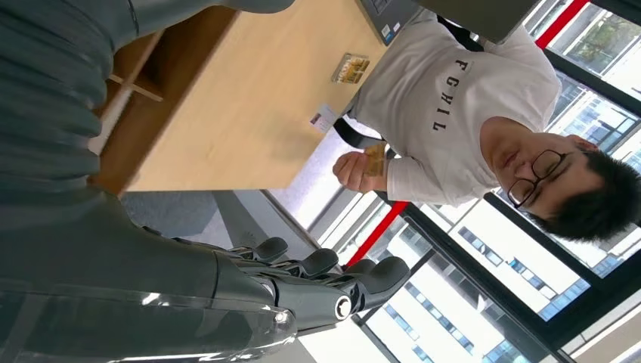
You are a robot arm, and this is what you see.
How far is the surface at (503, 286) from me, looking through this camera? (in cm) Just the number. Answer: 336.1
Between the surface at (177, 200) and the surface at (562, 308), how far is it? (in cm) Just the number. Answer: 364.0
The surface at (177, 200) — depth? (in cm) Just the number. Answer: 181.7
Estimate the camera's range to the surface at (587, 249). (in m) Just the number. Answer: 3.155
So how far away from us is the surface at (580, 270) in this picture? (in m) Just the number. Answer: 3.156
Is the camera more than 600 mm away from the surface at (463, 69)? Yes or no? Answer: yes
